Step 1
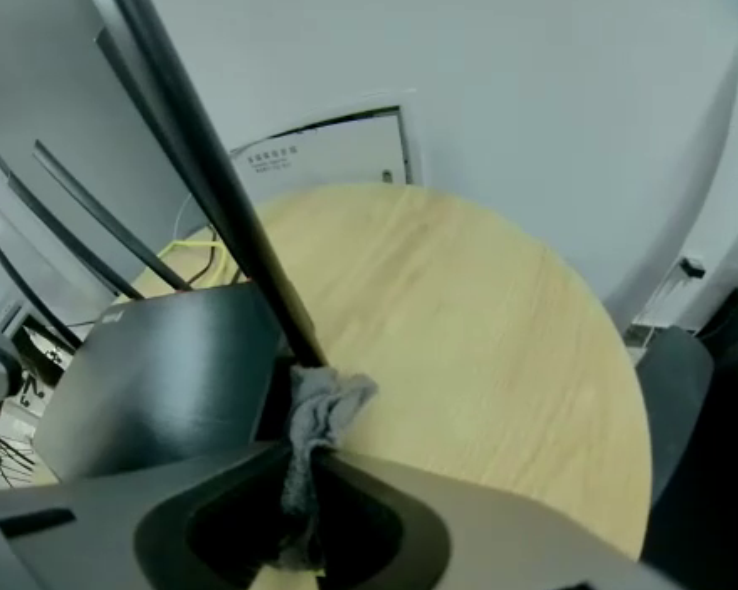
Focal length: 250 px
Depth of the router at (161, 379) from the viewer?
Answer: 11.5 centimeters or so.
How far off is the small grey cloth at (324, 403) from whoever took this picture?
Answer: Somewhere near 11.3 centimeters.
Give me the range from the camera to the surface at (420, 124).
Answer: 31.8 centimeters or so.
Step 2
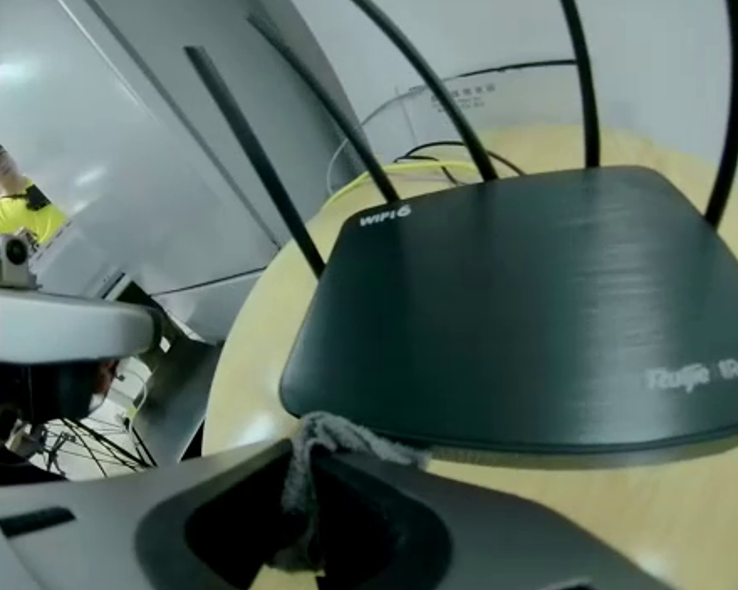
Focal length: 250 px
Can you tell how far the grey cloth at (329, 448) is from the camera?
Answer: The grey cloth at (329, 448) sits about 9.6 centimeters away.
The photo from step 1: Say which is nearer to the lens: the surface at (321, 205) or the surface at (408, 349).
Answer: It's the surface at (408, 349).
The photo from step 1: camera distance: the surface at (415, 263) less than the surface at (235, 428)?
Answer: no
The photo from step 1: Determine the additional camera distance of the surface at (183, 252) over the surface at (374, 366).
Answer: Close to 16.3 centimeters.
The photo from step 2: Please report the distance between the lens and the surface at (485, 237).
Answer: Roughly 14.3 centimeters.
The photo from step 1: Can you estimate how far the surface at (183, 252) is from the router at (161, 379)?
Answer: About 28.8 centimeters.
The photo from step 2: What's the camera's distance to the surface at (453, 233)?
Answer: I'd estimate 15.4 centimeters.
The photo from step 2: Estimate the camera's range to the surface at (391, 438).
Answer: Approximately 10.2 centimeters.
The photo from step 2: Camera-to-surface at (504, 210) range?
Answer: Looks like 15.3 centimeters.
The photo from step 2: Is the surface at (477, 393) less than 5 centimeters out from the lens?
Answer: no
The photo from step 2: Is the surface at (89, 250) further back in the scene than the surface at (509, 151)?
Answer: yes
